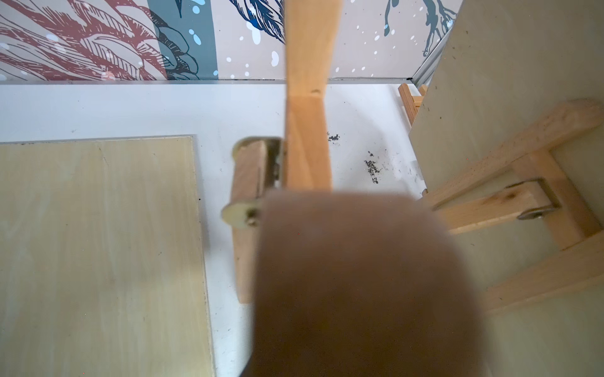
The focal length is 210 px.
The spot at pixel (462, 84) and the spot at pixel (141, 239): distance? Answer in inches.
About 15.3 inches, straight-line.
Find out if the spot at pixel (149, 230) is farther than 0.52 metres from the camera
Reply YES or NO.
NO
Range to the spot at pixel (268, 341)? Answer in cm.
I'd say 3.2 centimetres.
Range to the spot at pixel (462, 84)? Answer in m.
Looks like 0.233 metres.
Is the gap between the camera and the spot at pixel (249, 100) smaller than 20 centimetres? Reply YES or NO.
NO
